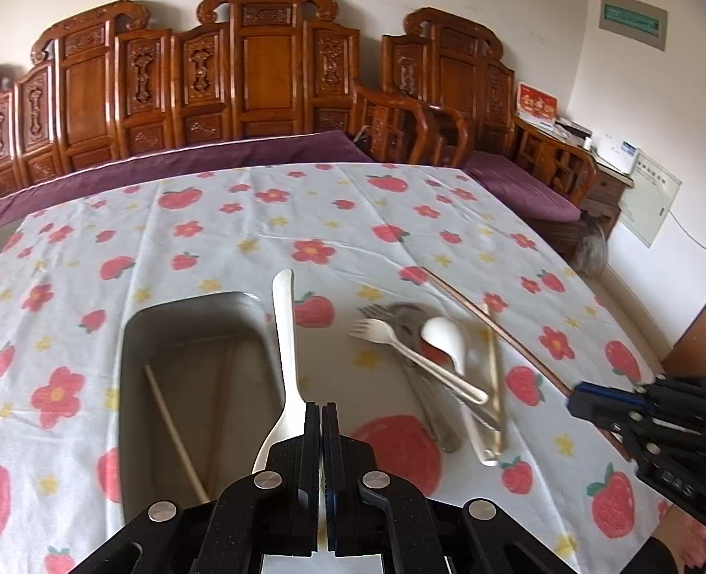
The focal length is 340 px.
Which has the lower depth value, the spot at (x=161, y=513) or the spot at (x=202, y=349)?

The spot at (x=161, y=513) sits closer.

Is it the case that the spot at (x=447, y=136) lies farther from the camera than the spot at (x=85, y=518)?

Yes

how far apart the spot at (x=552, y=105) and the spot at (x=332, y=314)

It comes to 183.3 cm.

Depth check: which is nearer the camera, the spot at (x=552, y=105) or the spot at (x=384, y=354)?

Closer: the spot at (x=384, y=354)

What's the distance from my viewpoint to the spot at (x=332, y=314)?

Its depth is about 34.8 cm.

